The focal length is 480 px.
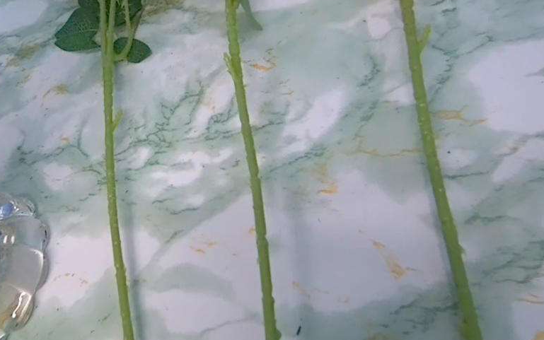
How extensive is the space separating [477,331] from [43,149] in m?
0.239

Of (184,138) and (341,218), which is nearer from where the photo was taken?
(341,218)

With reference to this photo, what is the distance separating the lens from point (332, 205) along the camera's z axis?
0.785ft

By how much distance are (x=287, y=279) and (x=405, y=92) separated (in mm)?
105

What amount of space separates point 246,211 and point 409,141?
0.081 metres

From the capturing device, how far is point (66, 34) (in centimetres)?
32.2

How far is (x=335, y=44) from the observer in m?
0.279

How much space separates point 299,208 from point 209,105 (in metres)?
0.078

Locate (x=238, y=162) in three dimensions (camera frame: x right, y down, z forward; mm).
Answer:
(-19, -5, 257)

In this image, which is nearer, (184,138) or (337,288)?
(337,288)

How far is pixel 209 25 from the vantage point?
0.991 ft

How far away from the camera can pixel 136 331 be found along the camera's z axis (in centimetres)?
22.7

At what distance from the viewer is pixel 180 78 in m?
0.288

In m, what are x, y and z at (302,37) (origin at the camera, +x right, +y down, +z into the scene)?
(0.016, -0.073, 0.284)

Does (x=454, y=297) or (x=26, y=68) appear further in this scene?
(x=26, y=68)

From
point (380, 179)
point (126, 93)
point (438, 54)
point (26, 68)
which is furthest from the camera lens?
point (26, 68)

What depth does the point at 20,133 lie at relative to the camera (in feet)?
0.965

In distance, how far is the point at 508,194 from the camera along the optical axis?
230mm

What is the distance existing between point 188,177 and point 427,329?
12.3 centimetres

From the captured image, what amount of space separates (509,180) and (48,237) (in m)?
0.225

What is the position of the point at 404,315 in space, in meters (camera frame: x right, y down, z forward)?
(0.048, 0.052, 0.215)

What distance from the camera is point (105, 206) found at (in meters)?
0.259

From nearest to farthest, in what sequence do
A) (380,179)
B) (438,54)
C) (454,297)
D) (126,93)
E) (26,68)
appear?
(454,297) < (380,179) < (438,54) < (126,93) < (26,68)
